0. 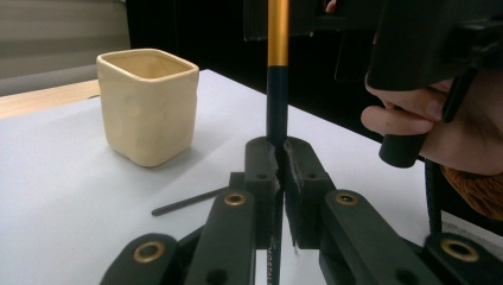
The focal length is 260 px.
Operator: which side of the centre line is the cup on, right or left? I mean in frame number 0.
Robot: left
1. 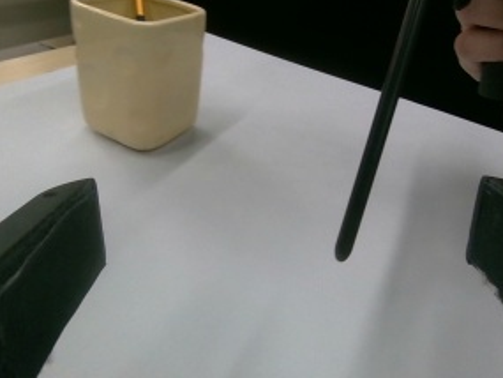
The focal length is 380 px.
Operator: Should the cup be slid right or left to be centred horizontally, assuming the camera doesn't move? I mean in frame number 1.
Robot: right
